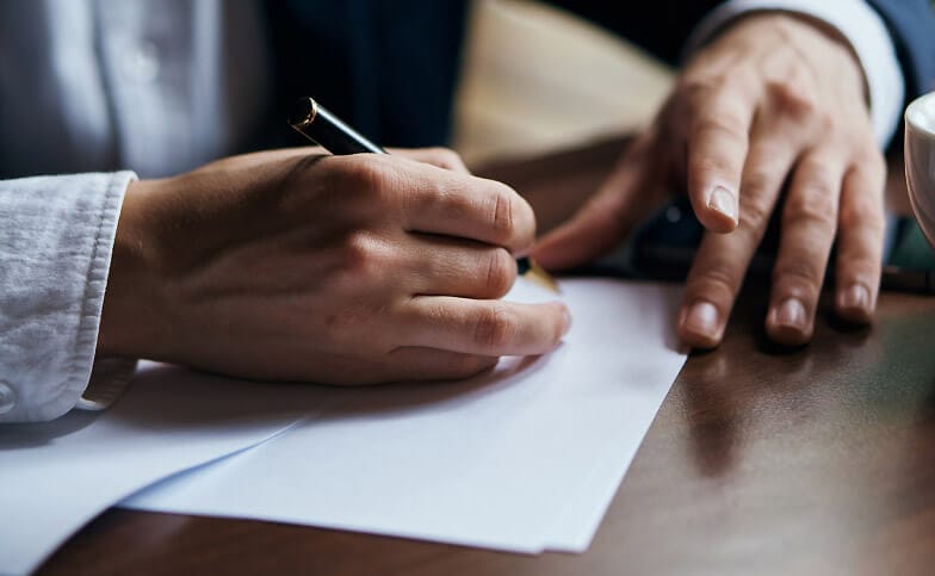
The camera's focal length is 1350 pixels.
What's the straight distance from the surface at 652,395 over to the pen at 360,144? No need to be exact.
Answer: 13 centimetres.
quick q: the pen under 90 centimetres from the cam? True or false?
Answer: True.
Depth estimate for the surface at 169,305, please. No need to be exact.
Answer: 44 centimetres.
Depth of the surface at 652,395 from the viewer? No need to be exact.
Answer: 43 centimetres.
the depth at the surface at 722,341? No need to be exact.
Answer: 46 centimetres.
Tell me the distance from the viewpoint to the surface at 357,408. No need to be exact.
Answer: 43 centimetres.
